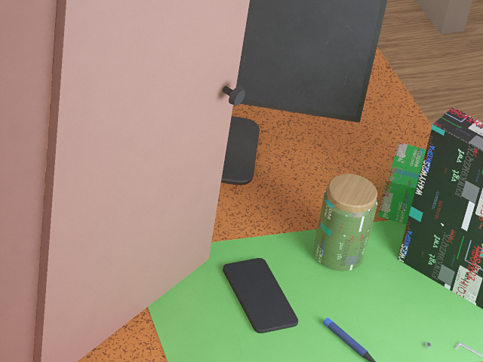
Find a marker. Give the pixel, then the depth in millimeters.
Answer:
(348,339), 2500 millimeters

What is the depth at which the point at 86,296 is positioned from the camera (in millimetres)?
2329

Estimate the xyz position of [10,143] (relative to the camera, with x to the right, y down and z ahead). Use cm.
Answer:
(-28.3, -4.6, 204.7)

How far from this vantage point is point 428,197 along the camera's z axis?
8.387 feet

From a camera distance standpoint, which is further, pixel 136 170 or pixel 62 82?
pixel 136 170

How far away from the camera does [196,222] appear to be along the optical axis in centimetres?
250.1

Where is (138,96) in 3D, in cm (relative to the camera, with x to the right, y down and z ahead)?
(-13.4, -11.0, 216.4)

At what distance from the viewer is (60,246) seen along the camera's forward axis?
2199 millimetres

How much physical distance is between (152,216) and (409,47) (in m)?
2.033

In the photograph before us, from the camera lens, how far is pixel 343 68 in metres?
2.674

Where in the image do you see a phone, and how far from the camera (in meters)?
(260, 296), 2.550 meters

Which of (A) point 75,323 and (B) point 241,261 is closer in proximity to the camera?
(A) point 75,323

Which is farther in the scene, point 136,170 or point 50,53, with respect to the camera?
point 136,170

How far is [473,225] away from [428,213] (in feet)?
0.261

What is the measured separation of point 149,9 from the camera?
207.8cm

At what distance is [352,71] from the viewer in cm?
267.6

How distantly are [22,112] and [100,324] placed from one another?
19.35 inches

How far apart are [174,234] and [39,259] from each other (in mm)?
314

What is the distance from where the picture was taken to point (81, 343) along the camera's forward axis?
2.392 metres
